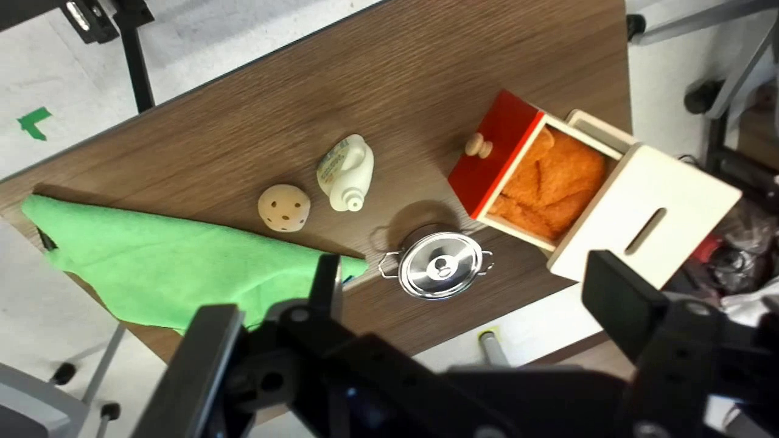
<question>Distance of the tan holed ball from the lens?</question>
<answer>The tan holed ball sits about 0.44 m away.</answer>
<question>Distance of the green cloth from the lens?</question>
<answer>The green cloth sits about 0.47 m away.</answer>
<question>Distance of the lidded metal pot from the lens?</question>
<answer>The lidded metal pot sits about 0.52 m away.</answer>
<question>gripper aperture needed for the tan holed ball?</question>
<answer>I'd put it at 0.05 m.</answer>
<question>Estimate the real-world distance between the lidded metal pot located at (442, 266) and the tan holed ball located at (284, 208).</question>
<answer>My estimate is 0.20 m.</answer>
